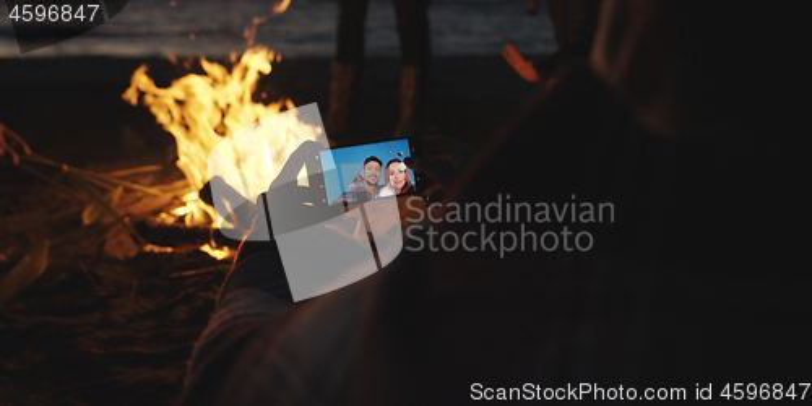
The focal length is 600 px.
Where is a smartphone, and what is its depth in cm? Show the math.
Location: (369, 171)
Edge pixels: (323, 179), (419, 153)
Size in the image = √((419 - 323)² + (179 - 153)²) = 99 px
Real size ≈ 16.5 cm
Distance = focal length × real size / size in the image = 600 × 16.5 / 99 = 100.0 cm
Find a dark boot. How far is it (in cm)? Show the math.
Location: (341, 101)
Edge pixels: (333, 145), (346, 65)
Size in the image = √((346 - 333)² + (145 - 65)²) = 81 px
Real size ≈ 32.4 cm
Distance = focal length × real size / size in the image = 600 × 32.4 / 81 = 240.0 cm
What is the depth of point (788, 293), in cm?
47.3
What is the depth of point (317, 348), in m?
0.54
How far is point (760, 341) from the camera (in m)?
0.49
